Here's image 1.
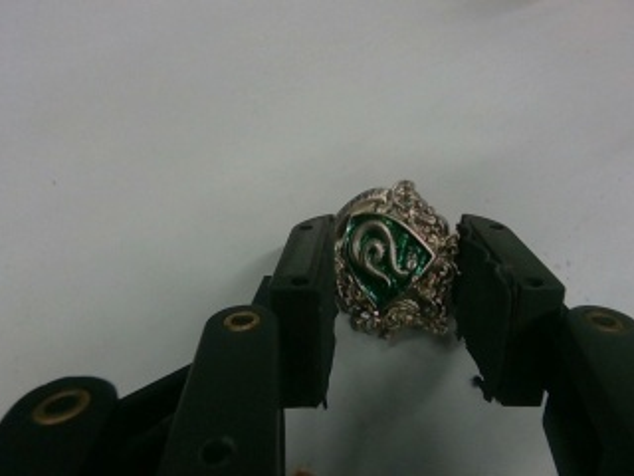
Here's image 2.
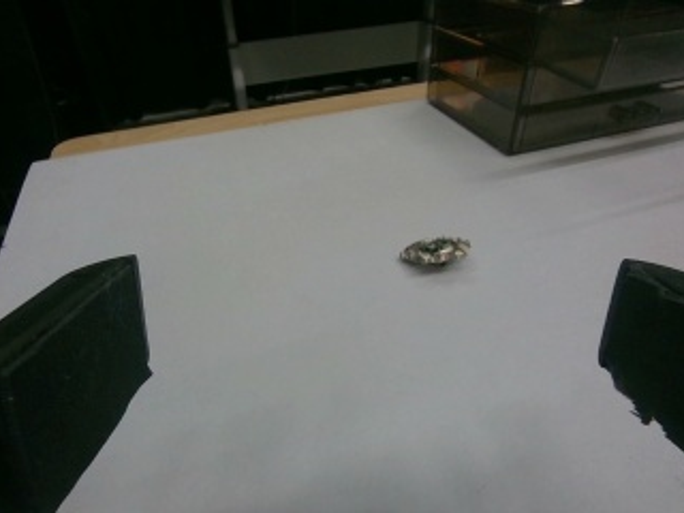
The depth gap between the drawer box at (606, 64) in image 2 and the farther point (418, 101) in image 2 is 19.2 cm.
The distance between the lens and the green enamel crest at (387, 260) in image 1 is 9.5 cm.
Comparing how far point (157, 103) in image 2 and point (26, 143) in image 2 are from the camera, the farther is point (157, 103) in image 2.
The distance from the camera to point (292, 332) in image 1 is 7.5 cm.
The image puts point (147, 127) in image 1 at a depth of 15.2 cm.
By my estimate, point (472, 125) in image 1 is 13.5 cm from the camera.
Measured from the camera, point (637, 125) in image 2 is 40.1 cm away.
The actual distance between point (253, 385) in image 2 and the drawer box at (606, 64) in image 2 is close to 27.0 cm.
